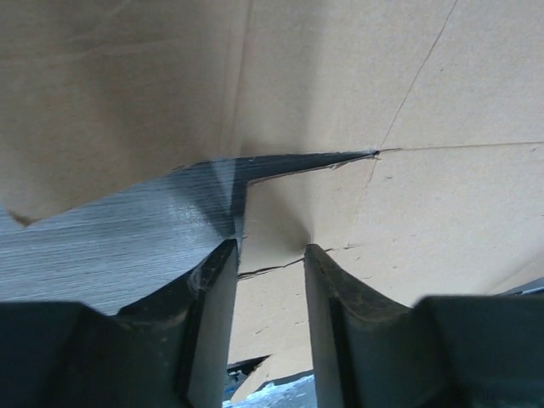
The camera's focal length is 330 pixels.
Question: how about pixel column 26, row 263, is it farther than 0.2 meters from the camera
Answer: no

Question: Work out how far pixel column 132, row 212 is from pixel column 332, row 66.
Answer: I get 0.084 meters.

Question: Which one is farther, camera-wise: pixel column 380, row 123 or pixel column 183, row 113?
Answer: Pixel column 380, row 123, by depth.

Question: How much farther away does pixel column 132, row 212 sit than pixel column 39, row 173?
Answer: Something like 0.023 meters.

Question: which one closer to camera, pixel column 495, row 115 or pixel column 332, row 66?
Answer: I'd say pixel column 332, row 66.

